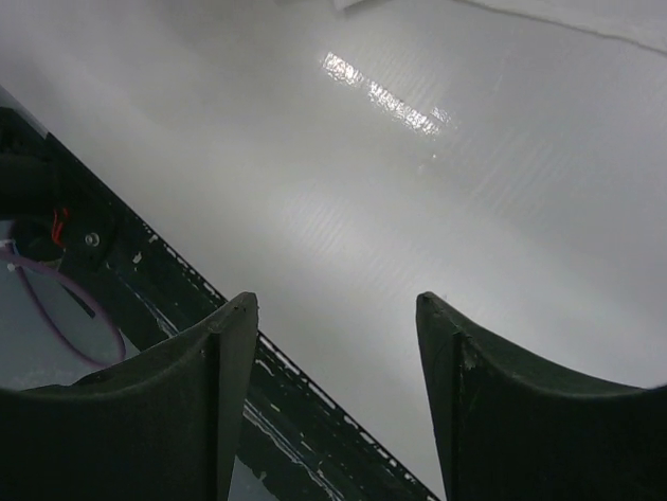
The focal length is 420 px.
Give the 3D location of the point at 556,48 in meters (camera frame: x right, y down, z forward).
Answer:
(0.130, -0.118, 0.239)

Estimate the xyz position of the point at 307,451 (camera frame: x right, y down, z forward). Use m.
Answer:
(-0.022, 0.169, 0.344)

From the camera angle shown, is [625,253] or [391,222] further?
[391,222]

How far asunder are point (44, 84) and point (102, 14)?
0.339ft

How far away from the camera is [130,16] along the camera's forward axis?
365 mm

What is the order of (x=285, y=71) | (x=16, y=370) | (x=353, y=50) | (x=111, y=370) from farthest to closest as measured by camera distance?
(x=16, y=370)
(x=285, y=71)
(x=353, y=50)
(x=111, y=370)

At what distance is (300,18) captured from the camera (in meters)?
0.30

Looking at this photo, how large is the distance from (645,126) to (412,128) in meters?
0.13

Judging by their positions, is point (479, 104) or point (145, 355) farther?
point (479, 104)

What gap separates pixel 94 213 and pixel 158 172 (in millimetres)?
86

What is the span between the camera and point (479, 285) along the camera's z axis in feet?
0.90

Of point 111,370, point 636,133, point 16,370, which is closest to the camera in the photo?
point 111,370

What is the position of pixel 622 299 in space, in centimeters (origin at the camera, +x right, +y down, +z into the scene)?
(17.1, 2.9, 24.1)

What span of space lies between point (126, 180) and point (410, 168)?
0.27 m

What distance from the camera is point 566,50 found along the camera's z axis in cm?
23.7

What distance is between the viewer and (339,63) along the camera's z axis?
0.29 meters

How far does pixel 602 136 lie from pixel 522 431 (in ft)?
0.76

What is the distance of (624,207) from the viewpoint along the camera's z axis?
0.771 feet

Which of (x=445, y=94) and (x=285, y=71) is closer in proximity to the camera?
(x=445, y=94)

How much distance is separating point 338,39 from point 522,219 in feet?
0.58

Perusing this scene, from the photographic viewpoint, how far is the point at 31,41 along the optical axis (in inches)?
16.57

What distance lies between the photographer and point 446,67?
0.27m

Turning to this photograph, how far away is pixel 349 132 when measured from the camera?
0.975 ft
